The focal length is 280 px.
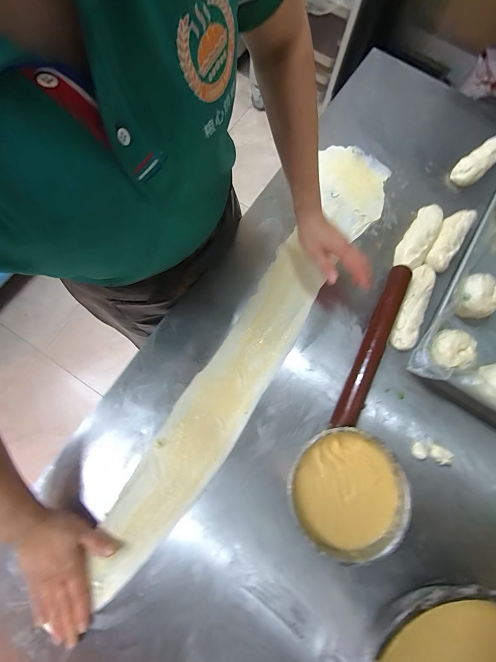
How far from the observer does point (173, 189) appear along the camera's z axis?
243mm

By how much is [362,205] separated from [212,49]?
47.9cm

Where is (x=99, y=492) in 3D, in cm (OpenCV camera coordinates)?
(-22.6, 24.5, 42.8)

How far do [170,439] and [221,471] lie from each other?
9.7 cm

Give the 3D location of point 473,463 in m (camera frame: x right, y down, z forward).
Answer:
(0.383, 0.225, 0.477)

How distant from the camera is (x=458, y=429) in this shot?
1.602 ft

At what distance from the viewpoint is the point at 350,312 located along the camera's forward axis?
528mm

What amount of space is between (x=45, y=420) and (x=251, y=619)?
122.4cm

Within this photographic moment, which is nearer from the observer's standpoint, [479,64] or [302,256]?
[302,256]

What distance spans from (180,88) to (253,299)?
1.166 ft

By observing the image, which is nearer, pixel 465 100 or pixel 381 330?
pixel 381 330

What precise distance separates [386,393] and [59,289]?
1.491m

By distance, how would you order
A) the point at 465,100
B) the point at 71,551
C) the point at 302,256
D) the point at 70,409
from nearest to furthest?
the point at 71,551, the point at 302,256, the point at 465,100, the point at 70,409

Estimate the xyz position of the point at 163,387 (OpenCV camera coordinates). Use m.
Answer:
(-0.143, 0.095, 0.476)

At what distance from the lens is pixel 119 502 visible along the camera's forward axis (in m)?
0.428

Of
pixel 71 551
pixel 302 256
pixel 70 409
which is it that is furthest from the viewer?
pixel 70 409

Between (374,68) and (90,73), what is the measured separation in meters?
0.866

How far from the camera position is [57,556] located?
1.259 ft

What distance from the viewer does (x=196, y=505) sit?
43.6 centimetres

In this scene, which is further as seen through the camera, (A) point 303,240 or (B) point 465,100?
(B) point 465,100

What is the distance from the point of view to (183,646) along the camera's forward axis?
39.6 centimetres

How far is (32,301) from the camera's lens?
133.4 centimetres

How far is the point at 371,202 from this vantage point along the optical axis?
0.590m
